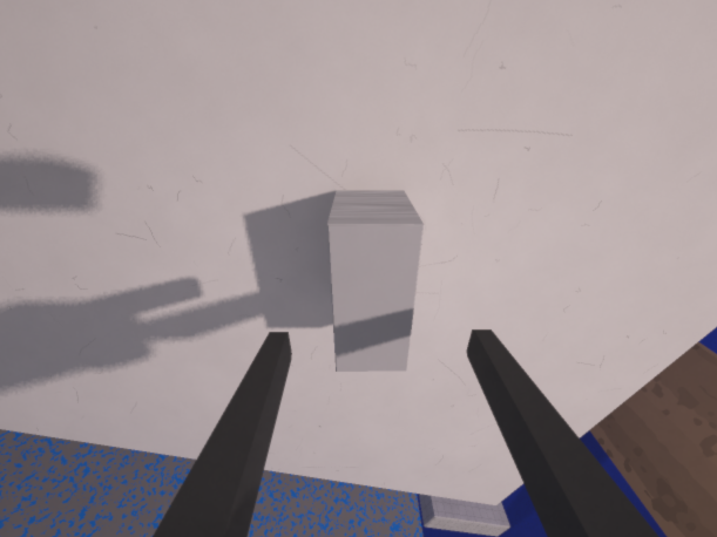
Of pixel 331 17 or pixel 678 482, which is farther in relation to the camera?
pixel 678 482

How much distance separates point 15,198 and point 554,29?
29.8 cm

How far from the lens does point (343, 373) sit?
0.238 meters

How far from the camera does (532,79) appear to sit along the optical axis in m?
0.137

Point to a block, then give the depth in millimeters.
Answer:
(373, 278), 126 millimeters

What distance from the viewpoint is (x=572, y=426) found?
277 millimetres

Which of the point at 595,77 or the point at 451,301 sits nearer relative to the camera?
the point at 595,77

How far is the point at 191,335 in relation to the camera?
0.712 ft

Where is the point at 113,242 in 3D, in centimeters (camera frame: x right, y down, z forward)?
(-15.3, -1.6, 17.9)

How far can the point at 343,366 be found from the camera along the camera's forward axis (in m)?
0.153

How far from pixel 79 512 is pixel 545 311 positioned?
0.634m

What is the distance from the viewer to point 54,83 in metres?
0.139

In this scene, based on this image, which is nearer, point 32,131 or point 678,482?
point 32,131

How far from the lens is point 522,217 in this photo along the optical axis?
0.171 meters

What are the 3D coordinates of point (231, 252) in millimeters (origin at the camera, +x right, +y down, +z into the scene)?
(-82, -10, 183)

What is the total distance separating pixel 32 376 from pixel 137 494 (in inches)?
12.62

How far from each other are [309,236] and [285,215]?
1.9 centimetres

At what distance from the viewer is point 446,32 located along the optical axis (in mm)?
129
